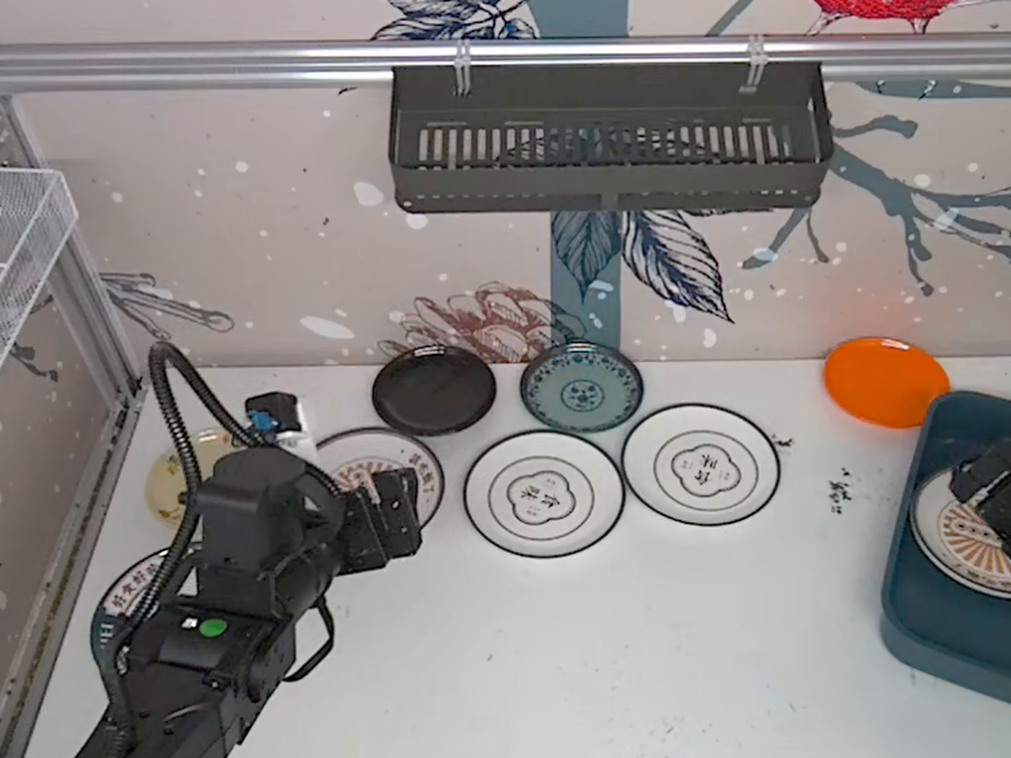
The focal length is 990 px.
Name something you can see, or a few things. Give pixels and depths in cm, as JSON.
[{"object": "orange plastic plate", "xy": [887, 383], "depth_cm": 120.4}, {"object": "black hanging wire basket", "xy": [617, 136], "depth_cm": 106.3}, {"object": "black round plate", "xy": [427, 389], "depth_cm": 122.2}, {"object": "small green patterned plate", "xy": [566, 388], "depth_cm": 120.2}]
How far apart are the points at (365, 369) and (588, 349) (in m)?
0.279
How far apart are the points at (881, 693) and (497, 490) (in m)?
0.449
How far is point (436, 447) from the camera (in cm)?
114.7
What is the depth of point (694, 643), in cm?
99.1
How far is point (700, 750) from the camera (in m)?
0.921
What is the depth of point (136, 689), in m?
0.549
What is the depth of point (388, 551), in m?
0.739
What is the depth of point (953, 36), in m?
0.948
